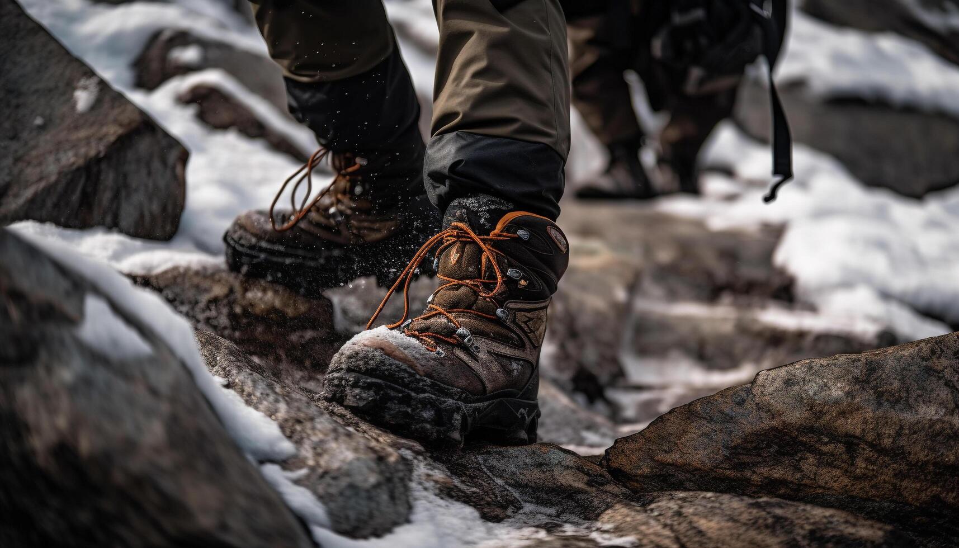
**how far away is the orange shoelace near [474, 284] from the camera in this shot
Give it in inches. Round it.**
Depth: 35 inches.

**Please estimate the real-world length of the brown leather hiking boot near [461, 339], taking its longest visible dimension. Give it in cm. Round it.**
around 29 centimeters

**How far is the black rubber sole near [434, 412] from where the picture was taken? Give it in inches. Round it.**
The depth is 32 inches.

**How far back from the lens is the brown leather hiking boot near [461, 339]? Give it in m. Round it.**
Its depth is about 0.86 meters.

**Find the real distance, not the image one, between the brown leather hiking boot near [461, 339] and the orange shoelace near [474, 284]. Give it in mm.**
Close to 67 millimeters.

